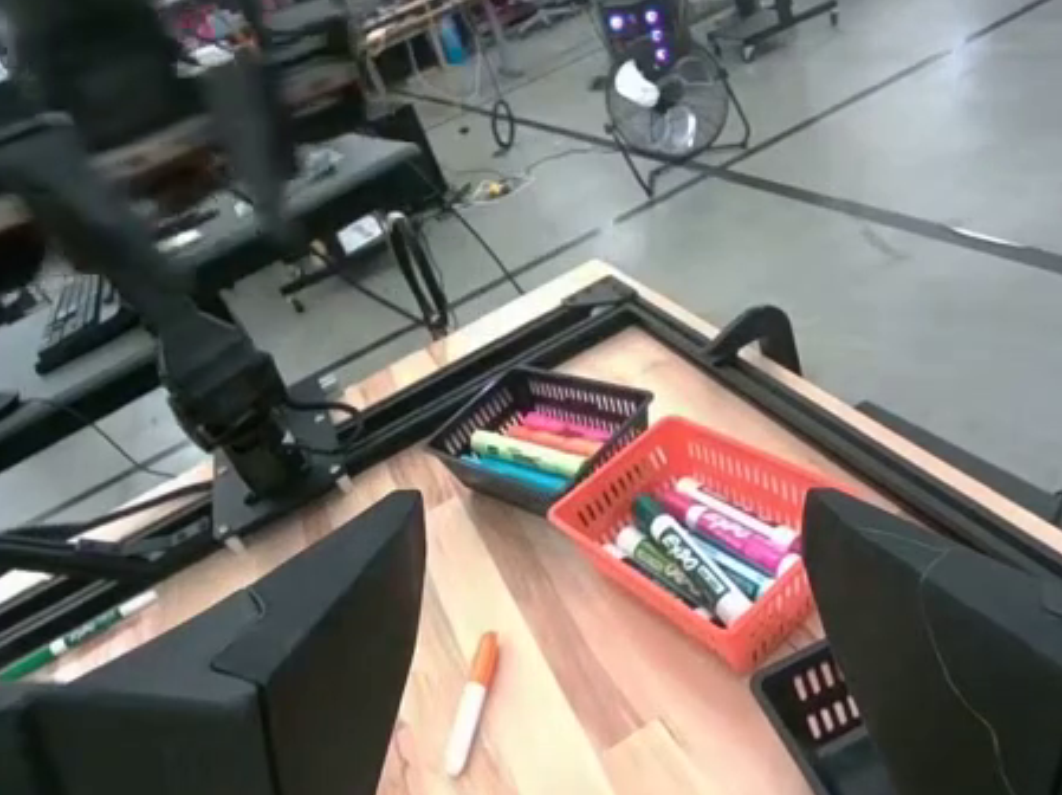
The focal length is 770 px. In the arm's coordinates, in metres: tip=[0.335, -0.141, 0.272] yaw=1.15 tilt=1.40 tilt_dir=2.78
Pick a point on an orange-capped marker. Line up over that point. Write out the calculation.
Orange-capped marker: at (467, 722)
Spot straight below the gripper: below the picture
Offset right in the picture ≈ -0.143 m
Offset up in the picture ≈ 0.188 m
Picture right, in the arm's axes = (cos(yaw), sin(yaw)) = (cos(1.15), sin(1.15)) = (0.408, 0.913)
Picture up, in the arm's axes = (-sin(yaw), cos(yaw)) = (-0.913, 0.408)
Move = offset right · picture right + offset up · picture up = -0.143 · (0.408, 0.913) + 0.188 · (-0.913, 0.408) = (-0.230, -0.054) m
Goal = tip + move = (0.335, -0.141) + (-0.230, -0.054) = (0.105, -0.195) m
Length of the move = √((-0.230)² + (-0.054)²) = 0.236 m
Lined up before the move (within 0.02 m)? 0.236 ≥ 0.02, so no
